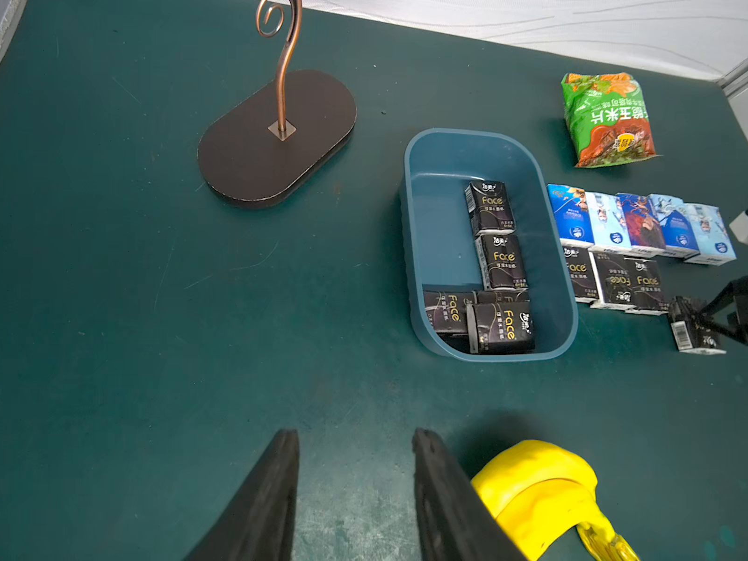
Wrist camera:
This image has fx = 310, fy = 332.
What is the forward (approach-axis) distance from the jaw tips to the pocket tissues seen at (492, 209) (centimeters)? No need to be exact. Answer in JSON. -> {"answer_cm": 31}
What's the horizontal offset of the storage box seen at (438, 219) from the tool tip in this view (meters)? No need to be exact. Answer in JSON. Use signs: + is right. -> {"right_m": 0.10}
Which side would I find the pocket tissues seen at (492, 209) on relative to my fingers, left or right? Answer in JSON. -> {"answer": "right"}
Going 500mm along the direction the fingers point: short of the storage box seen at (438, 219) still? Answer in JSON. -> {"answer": false}
